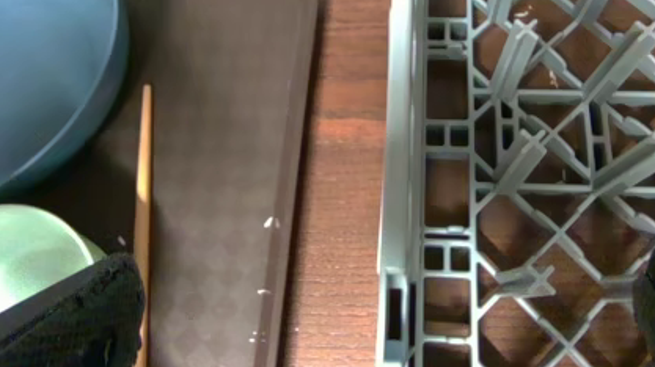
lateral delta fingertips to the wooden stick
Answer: Left 14.4 centimetres.
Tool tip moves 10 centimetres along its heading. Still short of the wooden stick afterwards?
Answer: Yes.
